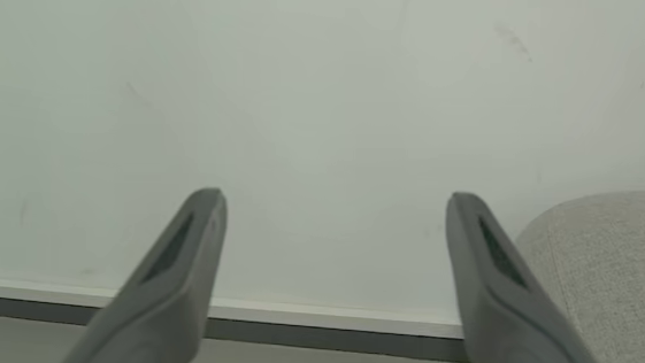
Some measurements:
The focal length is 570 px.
Taking pixel (153,38) as the reference, pixel (246,260) is farther away by 0.12 m.
The direct distance between pixel (246,260) and pixel (153,38) works out to 0.31 m.
The distance of pixel (281,116) from pixel (77,224) is about 0.35 m.
The range from the camera to pixel (77,224) is 0.78 m.
From where the picture was taken, pixel (327,155) is about 0.66 m away.
In camera coordinates, pixel (505,169) has a depth of 0.62 m.
The distance from the camera to pixel (281,116) is 0.64 m.
The distance from the camera to pixel (27,113) is 0.71 m.
